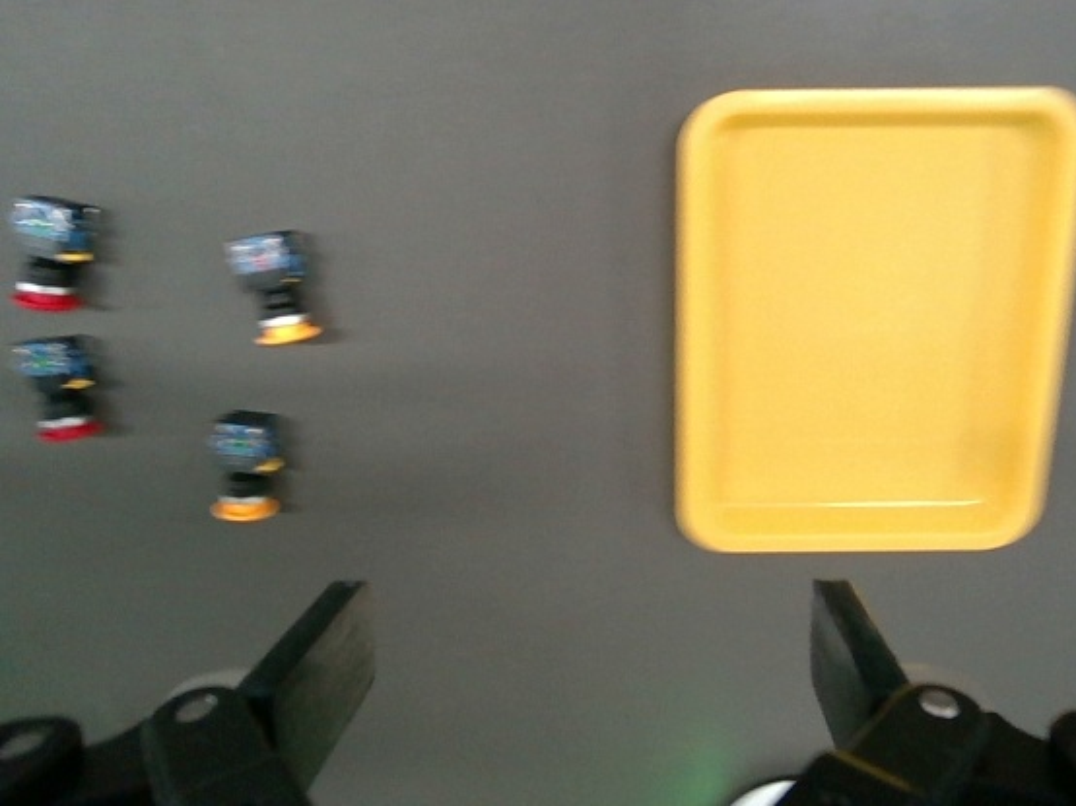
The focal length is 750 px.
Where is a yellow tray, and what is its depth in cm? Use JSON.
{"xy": [878, 241], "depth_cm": 52.9}
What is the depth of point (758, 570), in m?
0.60
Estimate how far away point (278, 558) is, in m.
0.61
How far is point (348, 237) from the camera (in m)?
0.54
